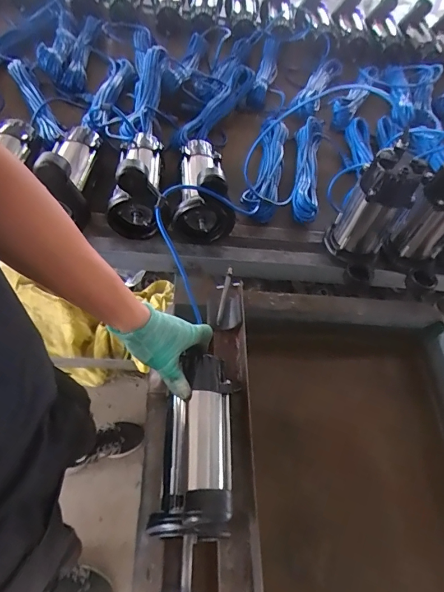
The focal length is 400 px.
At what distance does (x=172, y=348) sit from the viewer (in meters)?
0.52

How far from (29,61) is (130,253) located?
2.050ft

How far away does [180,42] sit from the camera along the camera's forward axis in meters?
1.22

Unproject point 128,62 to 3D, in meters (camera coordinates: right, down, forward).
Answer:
(-0.249, -0.623, 1.061)

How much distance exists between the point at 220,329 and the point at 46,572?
42.9cm

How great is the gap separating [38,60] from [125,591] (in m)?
1.42

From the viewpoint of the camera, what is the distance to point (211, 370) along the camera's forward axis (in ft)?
1.91

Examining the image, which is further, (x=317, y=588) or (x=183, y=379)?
(x=317, y=588)

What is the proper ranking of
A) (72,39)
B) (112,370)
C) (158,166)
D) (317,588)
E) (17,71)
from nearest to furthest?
1. (317,588)
2. (158,166)
3. (17,71)
4. (72,39)
5. (112,370)

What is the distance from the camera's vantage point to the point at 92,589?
1061 mm

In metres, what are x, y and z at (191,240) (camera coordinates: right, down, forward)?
(-0.061, -0.112, 0.799)

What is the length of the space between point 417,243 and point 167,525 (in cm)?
67.4

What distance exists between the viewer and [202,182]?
70.8cm

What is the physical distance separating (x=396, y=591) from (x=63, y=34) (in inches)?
57.19

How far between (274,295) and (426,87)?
3.062 ft

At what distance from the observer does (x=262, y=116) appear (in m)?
1.08

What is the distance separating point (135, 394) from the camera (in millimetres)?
1398

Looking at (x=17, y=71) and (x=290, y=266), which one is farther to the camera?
(x=17, y=71)

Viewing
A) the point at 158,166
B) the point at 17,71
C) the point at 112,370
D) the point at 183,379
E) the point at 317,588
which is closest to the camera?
the point at 183,379

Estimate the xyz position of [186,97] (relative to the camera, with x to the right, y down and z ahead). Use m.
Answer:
(-0.095, -0.532, 1.064)

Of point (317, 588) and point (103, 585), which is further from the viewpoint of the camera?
point (103, 585)

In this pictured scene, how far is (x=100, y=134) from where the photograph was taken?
2.844 feet

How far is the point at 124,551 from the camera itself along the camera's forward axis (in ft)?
3.78
